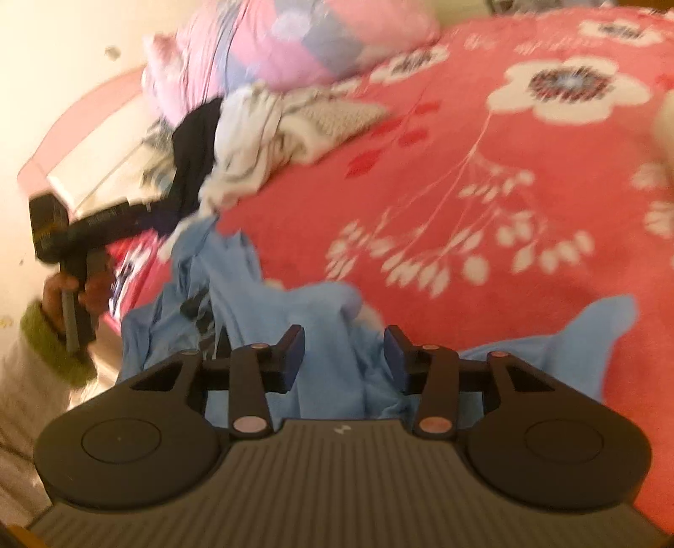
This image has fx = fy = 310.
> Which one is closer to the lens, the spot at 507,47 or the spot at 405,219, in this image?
The spot at 405,219
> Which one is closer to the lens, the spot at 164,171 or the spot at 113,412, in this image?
The spot at 113,412
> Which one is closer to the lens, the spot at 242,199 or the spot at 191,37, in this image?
The spot at 242,199
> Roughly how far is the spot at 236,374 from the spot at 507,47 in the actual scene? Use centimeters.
73.2 centimetres
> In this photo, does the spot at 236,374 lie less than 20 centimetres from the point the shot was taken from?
Yes
